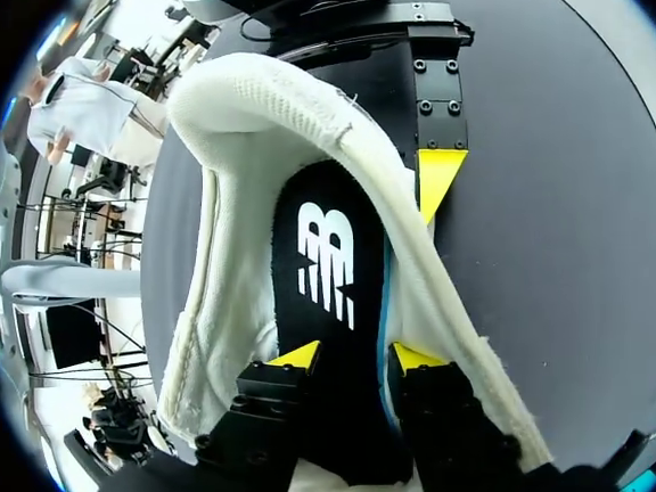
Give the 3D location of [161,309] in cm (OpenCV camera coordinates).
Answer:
(-22.0, 7.8, 24.8)

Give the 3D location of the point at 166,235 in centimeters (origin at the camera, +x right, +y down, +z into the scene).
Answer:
(-20.5, -1.5, 25.3)

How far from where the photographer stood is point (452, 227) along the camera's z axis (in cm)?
11.9

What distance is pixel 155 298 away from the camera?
0.848ft

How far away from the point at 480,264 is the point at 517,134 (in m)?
0.090

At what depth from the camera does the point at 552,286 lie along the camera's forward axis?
8.7 centimetres

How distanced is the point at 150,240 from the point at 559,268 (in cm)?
43.5

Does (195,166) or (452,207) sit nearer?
(452,207)

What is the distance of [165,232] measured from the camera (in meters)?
0.256

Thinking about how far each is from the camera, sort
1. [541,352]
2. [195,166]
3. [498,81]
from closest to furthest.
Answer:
[541,352], [498,81], [195,166]

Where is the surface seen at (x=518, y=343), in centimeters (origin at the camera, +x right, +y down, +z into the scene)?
(10.4, 5.4, 9.3)

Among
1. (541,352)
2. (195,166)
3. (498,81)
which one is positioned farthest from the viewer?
(195,166)

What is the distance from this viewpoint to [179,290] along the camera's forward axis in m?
0.226

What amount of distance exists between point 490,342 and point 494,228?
64 mm

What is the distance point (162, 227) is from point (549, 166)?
15.52 inches

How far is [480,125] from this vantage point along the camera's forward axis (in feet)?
0.378

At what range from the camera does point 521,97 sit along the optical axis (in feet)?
0.332

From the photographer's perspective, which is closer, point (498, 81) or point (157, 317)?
point (498, 81)

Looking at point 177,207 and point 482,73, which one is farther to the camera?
point 177,207

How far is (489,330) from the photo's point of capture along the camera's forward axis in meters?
0.103

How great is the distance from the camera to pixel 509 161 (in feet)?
0.347

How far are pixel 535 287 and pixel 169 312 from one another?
1.132ft

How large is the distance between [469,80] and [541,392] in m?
0.217
